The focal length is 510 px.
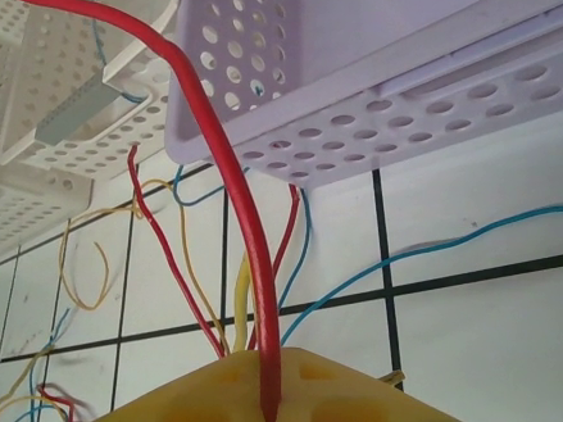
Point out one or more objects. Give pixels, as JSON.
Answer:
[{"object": "red cable", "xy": [253, 225]}]

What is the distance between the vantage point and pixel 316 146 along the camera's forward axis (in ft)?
0.664

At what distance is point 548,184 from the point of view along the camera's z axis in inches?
7.14

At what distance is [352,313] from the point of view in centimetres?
22.0

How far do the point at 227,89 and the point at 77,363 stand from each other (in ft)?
0.792

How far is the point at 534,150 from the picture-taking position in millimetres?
188

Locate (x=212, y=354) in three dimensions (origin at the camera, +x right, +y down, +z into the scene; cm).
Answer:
(-3.7, 7.6, 27.0)

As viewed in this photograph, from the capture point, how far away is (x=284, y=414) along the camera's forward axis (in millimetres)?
69

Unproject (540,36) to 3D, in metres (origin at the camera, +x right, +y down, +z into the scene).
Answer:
(0.068, -0.046, 0.133)

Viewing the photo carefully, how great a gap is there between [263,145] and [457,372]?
10.9 centimetres

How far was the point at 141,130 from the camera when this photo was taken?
1.071ft

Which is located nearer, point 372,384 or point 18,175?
point 372,384

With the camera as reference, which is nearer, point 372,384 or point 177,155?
point 372,384

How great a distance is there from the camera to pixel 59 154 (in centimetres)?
34.8

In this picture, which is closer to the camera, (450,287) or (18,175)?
(450,287)

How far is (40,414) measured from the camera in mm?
373

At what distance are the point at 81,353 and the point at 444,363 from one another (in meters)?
0.268

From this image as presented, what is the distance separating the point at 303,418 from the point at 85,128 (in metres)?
0.302
